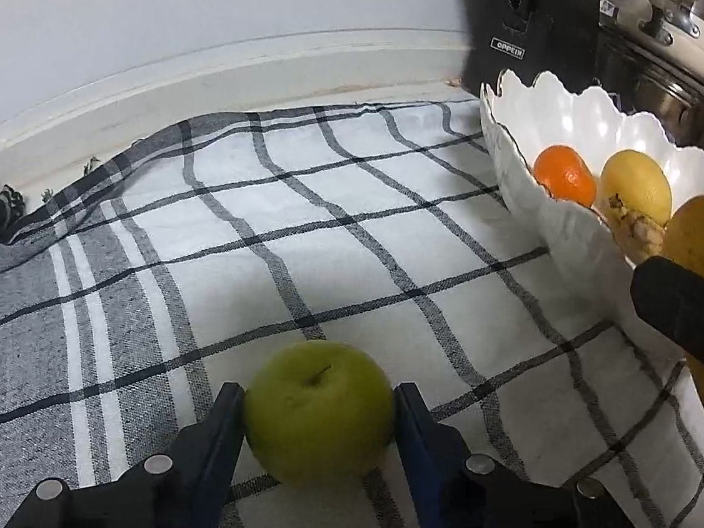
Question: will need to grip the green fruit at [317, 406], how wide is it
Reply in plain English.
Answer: From the image, the width of the green fruit at [317, 406] is estimated at 4.3 cm.

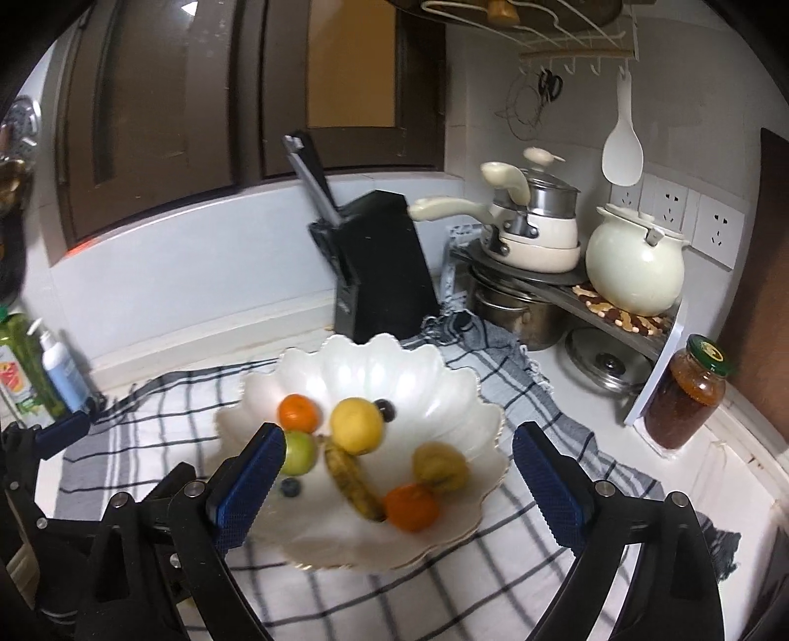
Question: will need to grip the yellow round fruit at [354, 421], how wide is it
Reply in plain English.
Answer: From the image, the width of the yellow round fruit at [354, 421] is estimated at 5.4 cm.

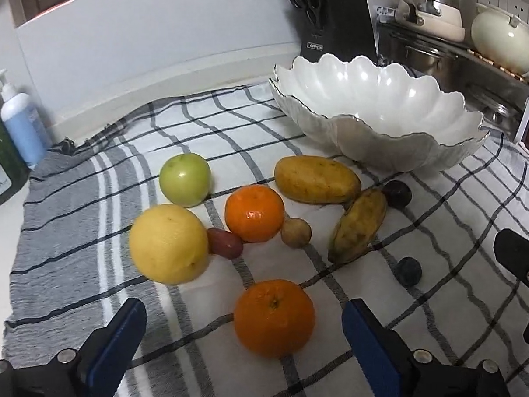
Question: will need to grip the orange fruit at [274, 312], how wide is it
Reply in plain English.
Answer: From the image, the width of the orange fruit at [274, 312] is estimated at 4.6 cm.

